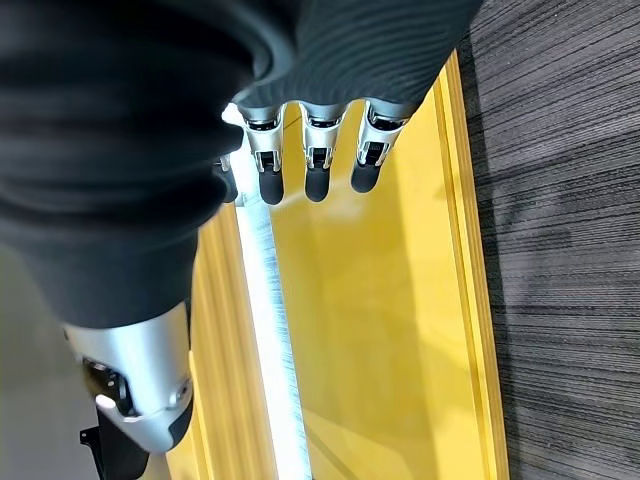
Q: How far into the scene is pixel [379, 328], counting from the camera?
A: 16.6 in.
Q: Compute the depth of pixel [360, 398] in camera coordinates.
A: 18.7 in.
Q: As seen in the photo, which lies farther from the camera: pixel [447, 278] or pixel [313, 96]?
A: Pixel [447, 278].
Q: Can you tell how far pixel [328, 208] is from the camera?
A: 18.4 in.
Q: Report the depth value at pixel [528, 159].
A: 15.4 in.
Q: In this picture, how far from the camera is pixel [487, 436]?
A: 13.2 in.
